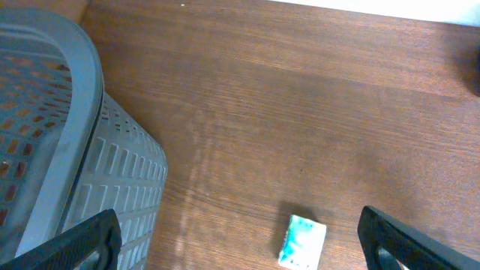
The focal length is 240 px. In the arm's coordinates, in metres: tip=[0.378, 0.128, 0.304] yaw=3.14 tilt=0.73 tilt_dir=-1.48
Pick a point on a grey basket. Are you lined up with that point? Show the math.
Grey basket: at (84, 160)
Where the gripper would land if it went straight down: (256, 208)
Error right in the image ≈ -0.103 m
Error up in the image ≈ 0.033 m
Image right, in the arm's axes = (cos(yaw), sin(yaw)) = (cos(3.14), sin(3.14)) = (-1.000, 0.002)
Image up, in the arm's axes = (-sin(yaw), cos(yaw)) = (-0.002, -1.000)
Move = error right × image right + error up × image up = -0.103 × (-1.000, 0.002) + 0.033 × (-0.002, -1.000) = (0.103, -0.033) m
Target = tip + move = (0.378, 0.128) + (0.103, -0.033) = (0.481, 0.095) m
Length of the move = √(0.103² + (-0.033)²) = 0.108 m
Lined up (within 0.02 m)? 0.108 ≥ 0.02, so no
